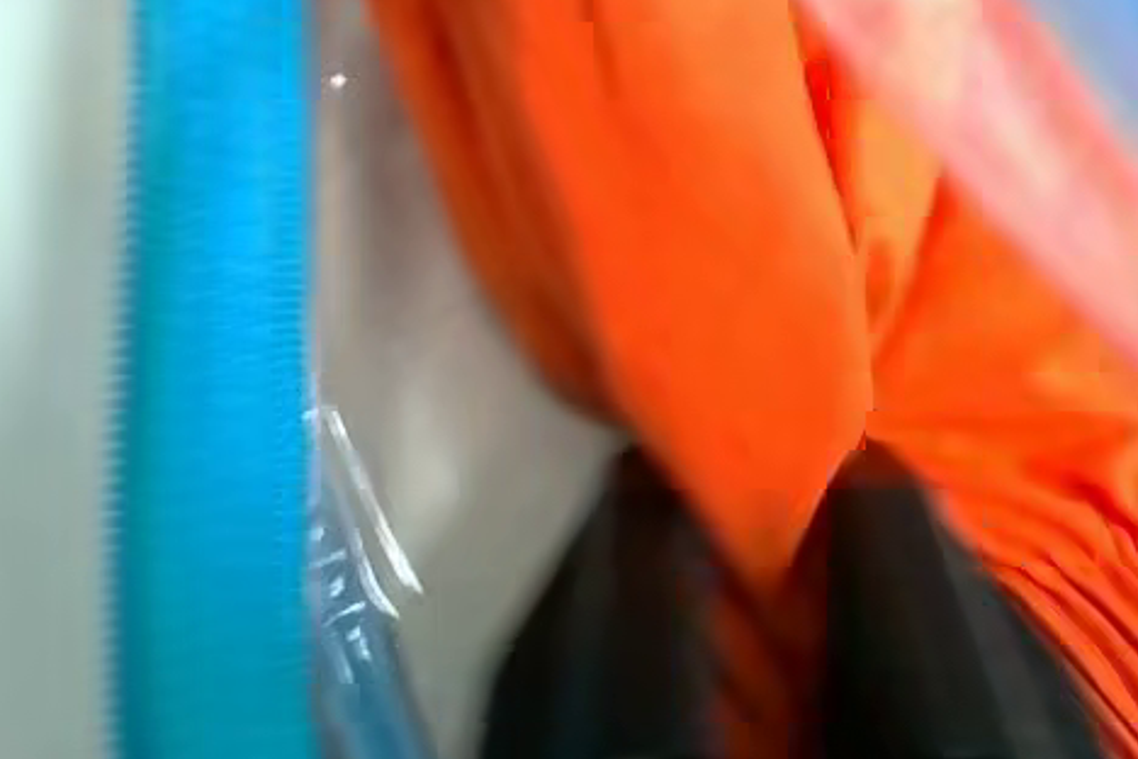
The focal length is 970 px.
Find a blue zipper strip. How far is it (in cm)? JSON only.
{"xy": [210, 395], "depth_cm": 7.4}
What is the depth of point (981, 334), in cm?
10.0
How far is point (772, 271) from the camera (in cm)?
7.6
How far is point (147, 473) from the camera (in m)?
0.071
